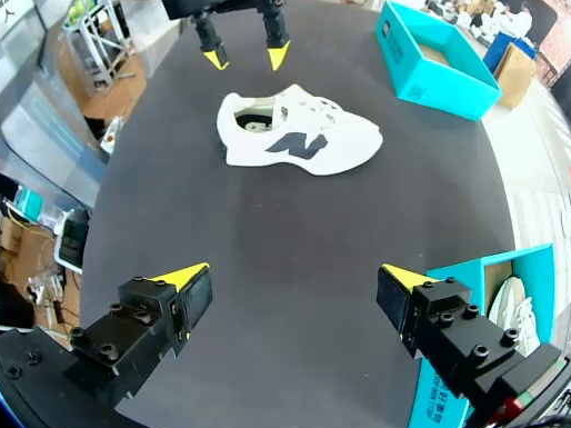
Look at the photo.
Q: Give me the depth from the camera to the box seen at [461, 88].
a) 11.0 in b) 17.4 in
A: b
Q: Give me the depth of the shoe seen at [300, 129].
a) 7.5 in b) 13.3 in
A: b
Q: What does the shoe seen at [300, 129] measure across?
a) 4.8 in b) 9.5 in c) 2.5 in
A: a
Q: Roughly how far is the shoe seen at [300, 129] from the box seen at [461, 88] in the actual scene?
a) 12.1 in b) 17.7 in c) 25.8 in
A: b
